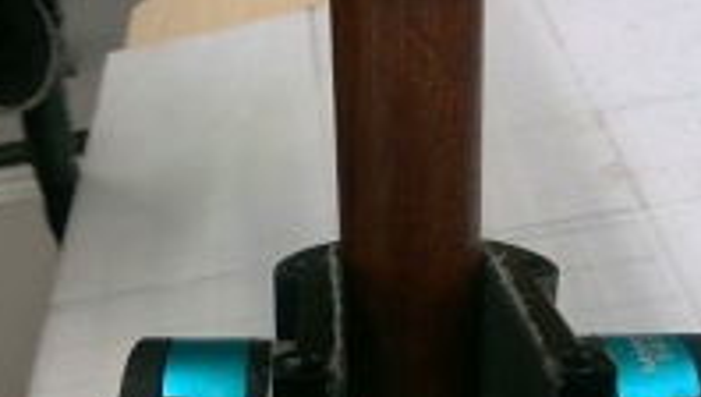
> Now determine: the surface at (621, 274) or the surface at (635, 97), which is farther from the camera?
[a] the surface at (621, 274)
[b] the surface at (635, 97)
b
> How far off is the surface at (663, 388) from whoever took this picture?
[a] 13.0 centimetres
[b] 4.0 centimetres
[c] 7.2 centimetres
c
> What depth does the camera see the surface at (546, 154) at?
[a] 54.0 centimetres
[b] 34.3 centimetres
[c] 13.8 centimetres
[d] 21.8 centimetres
b
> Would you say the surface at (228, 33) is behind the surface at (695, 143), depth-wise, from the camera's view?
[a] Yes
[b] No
a
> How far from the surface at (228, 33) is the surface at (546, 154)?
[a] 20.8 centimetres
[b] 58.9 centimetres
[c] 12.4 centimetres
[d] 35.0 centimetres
a
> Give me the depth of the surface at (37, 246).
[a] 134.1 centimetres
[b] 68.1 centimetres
a
